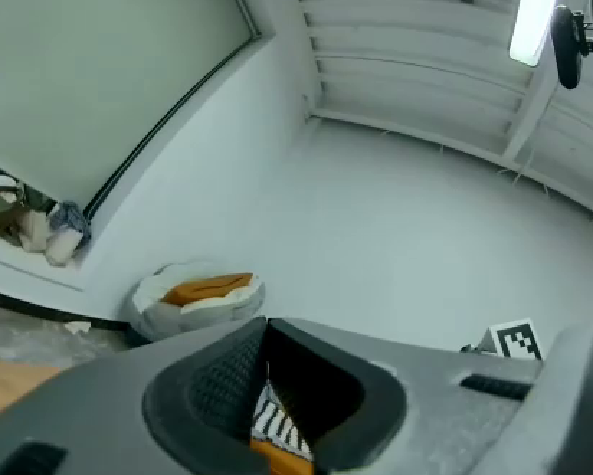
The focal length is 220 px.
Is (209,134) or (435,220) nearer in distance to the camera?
(209,134)

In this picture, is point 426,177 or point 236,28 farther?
point 426,177

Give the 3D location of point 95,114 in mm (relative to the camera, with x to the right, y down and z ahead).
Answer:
(-1080, -657, 763)

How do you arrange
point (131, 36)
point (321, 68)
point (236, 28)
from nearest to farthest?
point (131, 36) < point (236, 28) < point (321, 68)

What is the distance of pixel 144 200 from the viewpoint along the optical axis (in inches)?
41.92

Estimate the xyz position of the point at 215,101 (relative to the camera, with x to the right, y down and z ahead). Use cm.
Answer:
(-50.7, -87.8, 116.9)

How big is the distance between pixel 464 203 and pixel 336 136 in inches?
52.24

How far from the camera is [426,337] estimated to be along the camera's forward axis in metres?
1.33

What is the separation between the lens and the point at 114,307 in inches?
44.94

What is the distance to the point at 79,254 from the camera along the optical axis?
34.59 inches

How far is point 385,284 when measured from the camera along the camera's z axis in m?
1.51

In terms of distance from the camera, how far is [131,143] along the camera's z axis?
1.04 meters

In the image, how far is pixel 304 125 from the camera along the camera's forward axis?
2.19 m

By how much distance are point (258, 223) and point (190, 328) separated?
1.10 meters

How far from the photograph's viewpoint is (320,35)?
144.3cm

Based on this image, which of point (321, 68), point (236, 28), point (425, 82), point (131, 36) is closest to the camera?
point (131, 36)

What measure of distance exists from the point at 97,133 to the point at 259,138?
121.7 cm

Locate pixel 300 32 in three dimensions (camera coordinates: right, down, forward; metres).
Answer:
(0.096, -1.736, 1.397)

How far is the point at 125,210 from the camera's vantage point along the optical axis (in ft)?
3.23

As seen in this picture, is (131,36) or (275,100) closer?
(131,36)

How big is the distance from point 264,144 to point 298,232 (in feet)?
2.70

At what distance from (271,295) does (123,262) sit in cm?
106.3

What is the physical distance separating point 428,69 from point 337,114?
3.140 feet
